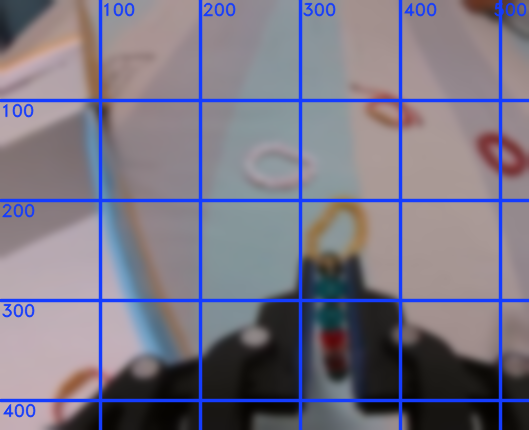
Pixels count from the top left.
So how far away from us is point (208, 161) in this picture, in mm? 379 millimeters
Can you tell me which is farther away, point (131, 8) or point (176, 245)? point (131, 8)
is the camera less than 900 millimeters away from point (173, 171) yes
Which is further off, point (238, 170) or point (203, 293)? point (238, 170)
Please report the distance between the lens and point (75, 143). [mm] 277 millimeters
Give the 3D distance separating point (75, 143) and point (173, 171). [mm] 120 millimeters
